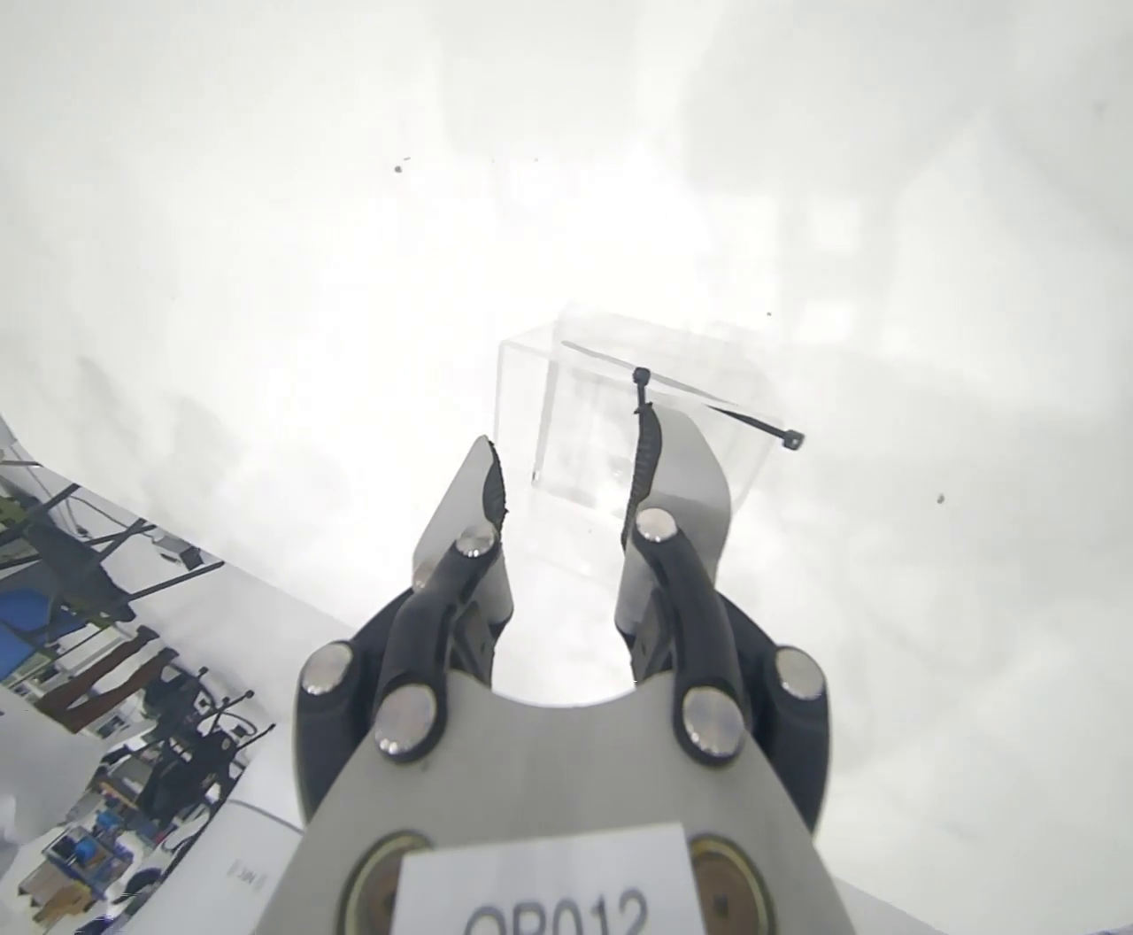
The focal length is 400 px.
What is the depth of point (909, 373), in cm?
13.2
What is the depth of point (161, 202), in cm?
20.3
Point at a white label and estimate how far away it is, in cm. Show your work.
Pixel: (627, 881)
Opposite edges: (399, 879), (692, 879)
Size in the image = 692 − 399 = 293 px
Physical size ≈ 3.2 cm
Depth = focal length × physical size ÷ size in the image = 400 × 3.2 ÷ 293 = 4.4 cm
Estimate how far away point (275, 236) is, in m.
0.191
